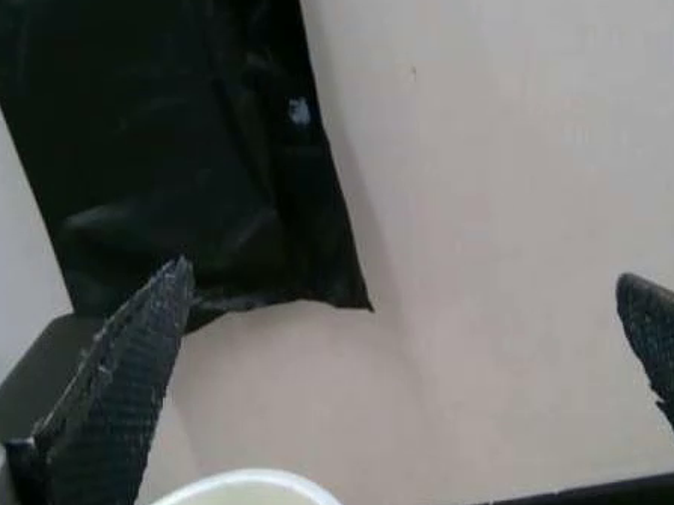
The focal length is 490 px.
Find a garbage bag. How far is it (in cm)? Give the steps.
Location: (137, 30)
Edge pixels: (14, 137), (310, 67)
Span in pixels = √((310 - 14)² + (137 - 67)²) = 304 px
Physical span ≈ 28.3 cm
Distance from the camera = focal length · physical span / span in pixels = 490 · 28.3 / 304 = 45.6 cm
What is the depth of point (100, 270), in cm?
49.0
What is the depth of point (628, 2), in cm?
41.0
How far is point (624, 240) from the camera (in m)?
0.466
